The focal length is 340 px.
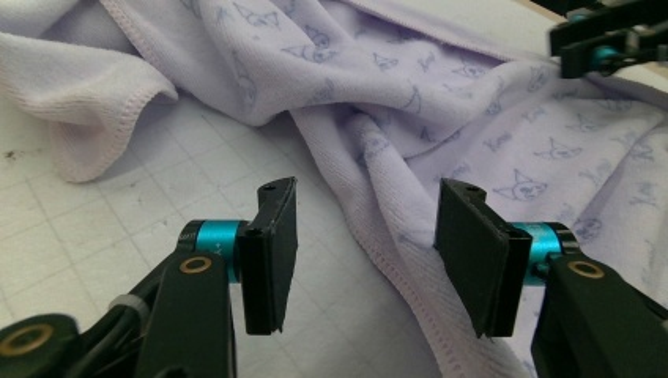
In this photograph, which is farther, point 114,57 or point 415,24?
point 415,24

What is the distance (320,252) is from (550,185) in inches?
5.58

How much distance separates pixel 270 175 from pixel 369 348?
89mm

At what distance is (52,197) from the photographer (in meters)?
0.137

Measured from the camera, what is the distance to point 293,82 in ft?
0.517

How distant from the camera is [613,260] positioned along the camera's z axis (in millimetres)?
170

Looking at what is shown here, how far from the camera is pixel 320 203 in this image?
16.3 cm

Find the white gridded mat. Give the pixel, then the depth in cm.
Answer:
(95, 213), 13.7 cm

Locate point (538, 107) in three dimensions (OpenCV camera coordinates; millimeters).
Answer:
(148, -59, 246)

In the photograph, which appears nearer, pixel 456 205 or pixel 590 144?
pixel 456 205

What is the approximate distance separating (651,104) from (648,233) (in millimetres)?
144

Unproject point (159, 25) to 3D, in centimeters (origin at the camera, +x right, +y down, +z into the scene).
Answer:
(-8.8, -8.2, 17.1)

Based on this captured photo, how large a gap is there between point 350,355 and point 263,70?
0.127 metres

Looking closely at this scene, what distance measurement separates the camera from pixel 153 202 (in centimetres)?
14.5

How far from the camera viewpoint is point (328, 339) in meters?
0.125

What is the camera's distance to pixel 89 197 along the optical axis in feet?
0.461

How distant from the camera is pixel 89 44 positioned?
17.2cm

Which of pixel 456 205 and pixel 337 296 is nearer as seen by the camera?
pixel 456 205
